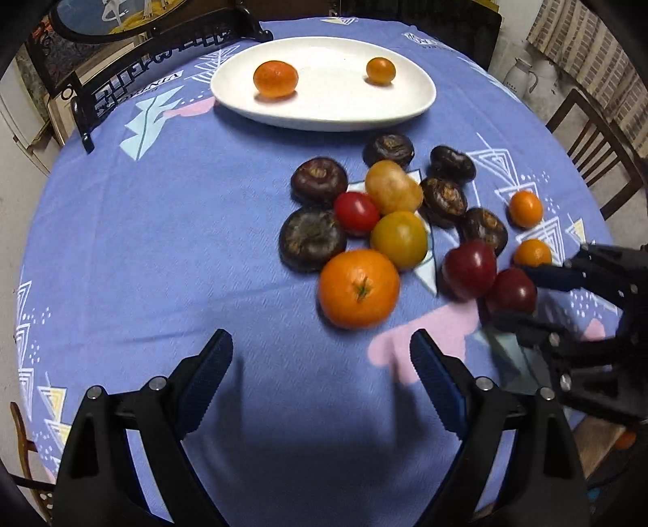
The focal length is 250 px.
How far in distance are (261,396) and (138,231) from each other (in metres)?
0.164

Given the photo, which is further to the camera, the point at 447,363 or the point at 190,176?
the point at 190,176

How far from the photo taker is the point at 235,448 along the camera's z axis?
0.115 meters

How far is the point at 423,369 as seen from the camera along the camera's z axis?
95 mm

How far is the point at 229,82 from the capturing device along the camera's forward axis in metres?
0.214

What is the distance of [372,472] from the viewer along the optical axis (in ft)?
0.361

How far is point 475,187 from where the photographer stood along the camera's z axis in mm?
193

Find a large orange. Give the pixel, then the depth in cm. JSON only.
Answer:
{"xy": [359, 288], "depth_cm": 11.7}

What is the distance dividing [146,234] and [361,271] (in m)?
0.173

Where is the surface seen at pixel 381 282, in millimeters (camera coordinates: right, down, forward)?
(30, 8, 121)

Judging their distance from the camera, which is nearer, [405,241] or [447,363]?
[447,363]

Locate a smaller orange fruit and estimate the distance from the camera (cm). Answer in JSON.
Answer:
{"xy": [381, 71], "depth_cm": 21.9}

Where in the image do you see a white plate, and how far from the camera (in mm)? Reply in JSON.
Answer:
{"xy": [344, 110], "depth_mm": 214}

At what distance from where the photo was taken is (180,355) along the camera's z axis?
135 millimetres

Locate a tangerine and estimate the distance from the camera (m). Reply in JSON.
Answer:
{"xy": [276, 78], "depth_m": 0.185}

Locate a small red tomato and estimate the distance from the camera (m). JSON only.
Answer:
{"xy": [357, 213], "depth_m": 0.151}

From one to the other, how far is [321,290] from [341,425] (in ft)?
0.265

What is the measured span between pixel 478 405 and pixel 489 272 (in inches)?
3.76

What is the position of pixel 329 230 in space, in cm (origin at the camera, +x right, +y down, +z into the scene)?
(0.6, -2.2, 14.8)

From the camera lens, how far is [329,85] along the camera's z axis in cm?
23.5

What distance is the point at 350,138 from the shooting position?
0.205 metres

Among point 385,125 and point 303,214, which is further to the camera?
point 385,125
